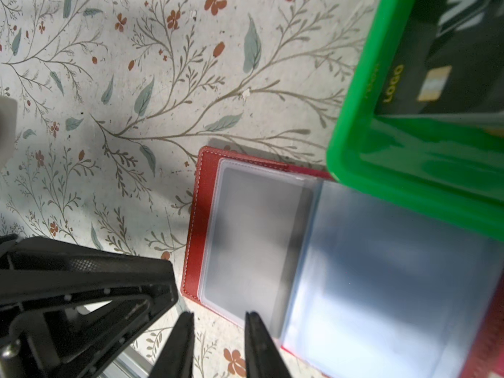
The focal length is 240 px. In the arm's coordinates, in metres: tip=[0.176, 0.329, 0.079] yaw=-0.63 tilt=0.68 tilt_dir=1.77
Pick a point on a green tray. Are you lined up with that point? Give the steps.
Green tray: at (502, 187)
Going straight down, the gripper lands at: (267, 275)
Offset right in the image ≈ 0.097 m
Offset up in the image ≈ 0.048 m
Image right, in the arm's axes = (cos(yaw), sin(yaw)) = (cos(-0.63), sin(-0.63)) = (0.808, -0.589)
Image up, in the arm's axes = (-sin(yaw), cos(yaw)) = (0.589, 0.808)
Move = offset right · image right + offset up · image up = 0.097 · (0.808, -0.589) + 0.048 · (0.589, 0.808) = (0.107, -0.018) m
Target = tip + move = (0.176, 0.329) + (0.107, -0.018) = (0.283, 0.311) m
Length of the move = √(0.107² + (-0.018)²) = 0.109 m
Lined up (within 0.02 m)? 0.109 ≥ 0.02, so no
